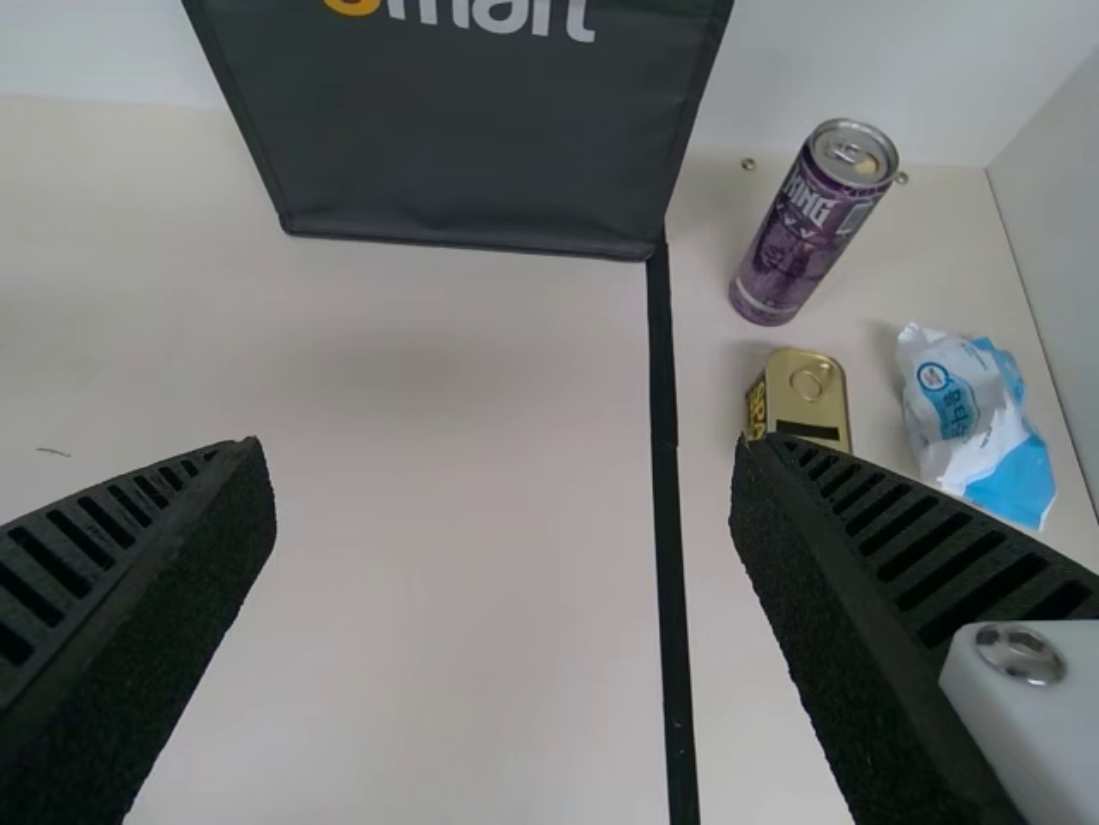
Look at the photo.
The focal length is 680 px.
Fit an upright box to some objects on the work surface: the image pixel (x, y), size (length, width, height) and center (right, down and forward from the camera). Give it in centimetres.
1. purple soda can: [843, 167]; [5.4, 5.3, 15.2]; [17.3, -11.8, 46.4] cm
2. blue and white packet: [971, 437]; [13.4, 8.1, 7.6]; [29.2, 0.6, 45.7] cm

